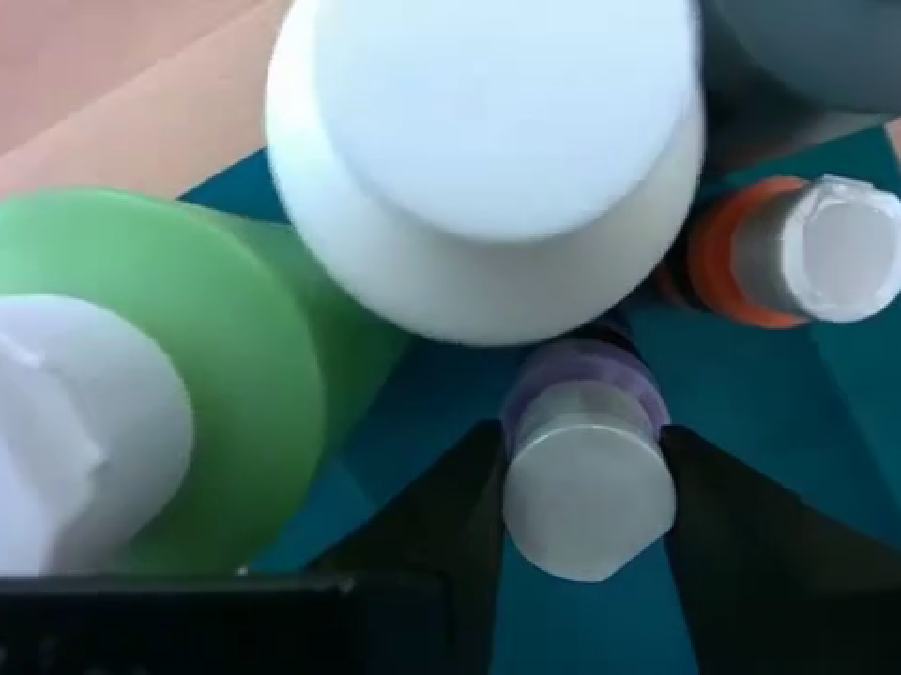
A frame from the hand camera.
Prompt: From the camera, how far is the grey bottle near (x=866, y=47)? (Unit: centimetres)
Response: 7.0

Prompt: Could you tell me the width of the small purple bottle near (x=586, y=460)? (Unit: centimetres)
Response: 2.3

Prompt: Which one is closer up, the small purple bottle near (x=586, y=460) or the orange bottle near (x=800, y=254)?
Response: small purple bottle

